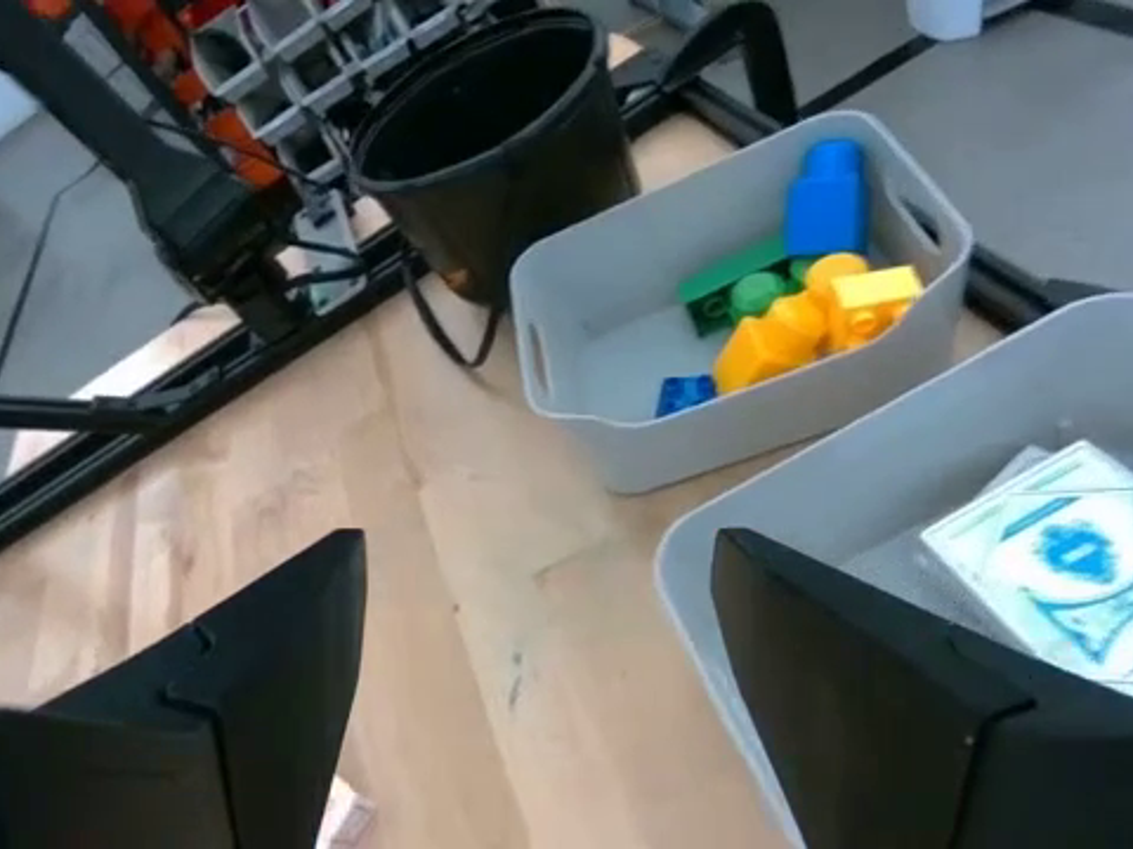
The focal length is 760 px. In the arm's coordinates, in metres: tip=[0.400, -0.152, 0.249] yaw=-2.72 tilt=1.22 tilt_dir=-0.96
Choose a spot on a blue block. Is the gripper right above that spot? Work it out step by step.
Blue block: at (827, 192)
Going straight down, the gripper lands: below the picture
Offset right in the picture: about 0.111 m
Offset up in the picture: about 0.284 m
Picture right, in the arm's axes = (cos(yaw), sin(yaw)) = (cos(-2.72), sin(-2.72)) = (-0.912, -0.409)
Picture up, in the arm's axes = (-sin(yaw), cos(yaw)) = (0.409, -0.912)
Move = offset right * picture right + offset up * picture up = 0.111 * (-0.912, -0.409) + 0.284 * (0.409, -0.912) = (0.015, -0.304) m
New position = tip + move = (0.400, -0.152) + (0.015, -0.304) = (0.415, -0.456) m
Distance to move = sqrt(0.015^2 + (-0.304)^2) = 0.304 m
Lined up (within 0.02 m)? 0.304 >= 0.02, so no
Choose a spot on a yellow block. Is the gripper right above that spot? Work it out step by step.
Yellow block: at (874, 295)
Going straight down, the gripper lands: below the picture
Offset right in the picture: about 0.104 m
Offset up in the picture: about 0.207 m
Picture right, in the arm's axes = (cos(yaw), sin(yaw)) = (cos(-2.72), sin(-2.72)) = (-0.912, -0.409)
Picture up, in the arm's axes = (-sin(yaw), cos(yaw)) = (0.409, -0.912)
Move = offset right * picture right + offset up * picture up = 0.104 * (-0.912, -0.409) + 0.207 * (0.409, -0.912) = (-0.010, -0.231) m
New position = tip + move = (0.400, -0.152) + (-0.010, -0.231) = (0.390, -0.383) m
Distance to move = sqrt((-0.010)^2 + (-0.231)^2) = 0.231 m
Lined up (within 0.02 m)? 0.231 >= 0.02, so no
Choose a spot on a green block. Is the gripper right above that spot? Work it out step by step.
Green block: at (706, 286)
Going straight down, the gripper lands: below the picture
Offset right in the picture: about 0.043 m
Offset up in the picture: about 0.290 m
Picture right, in the arm's axes = (cos(yaw), sin(yaw)) = (cos(-2.72), sin(-2.72)) = (-0.912, -0.409)
Picture up, in the arm's axes = (-sin(yaw), cos(yaw)) = (0.409, -0.912)
Move = offset right * picture right + offset up * picture up = 0.043 * (-0.912, -0.409) + 0.290 * (0.409, -0.912) = (0.079, -0.282) m
New position = tip + move = (0.400, -0.152) + (0.079, -0.282) = (0.479, -0.434) m
Distance to move = sqrt(0.079^2 + (-0.282)^2) = 0.293 m
Lined up (within 0.02 m)? 0.293 >= 0.02, so no
